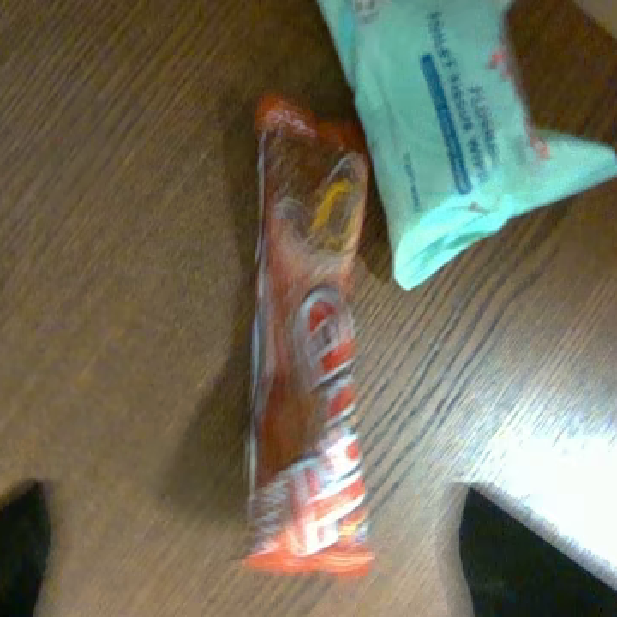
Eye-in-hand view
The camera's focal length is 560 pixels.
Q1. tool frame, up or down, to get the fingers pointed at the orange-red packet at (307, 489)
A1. To aim directly at the orange-red packet at (307, 489), the end effector must shift, in its own frame, down.

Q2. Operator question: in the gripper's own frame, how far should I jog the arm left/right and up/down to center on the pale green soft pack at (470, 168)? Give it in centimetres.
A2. The gripper should go 7.9 cm to the right and 3.3 cm up.

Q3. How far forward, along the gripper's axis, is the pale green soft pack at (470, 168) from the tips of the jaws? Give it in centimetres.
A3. It's 13.2 cm.

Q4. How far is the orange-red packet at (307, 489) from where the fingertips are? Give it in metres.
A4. 0.111 m away.

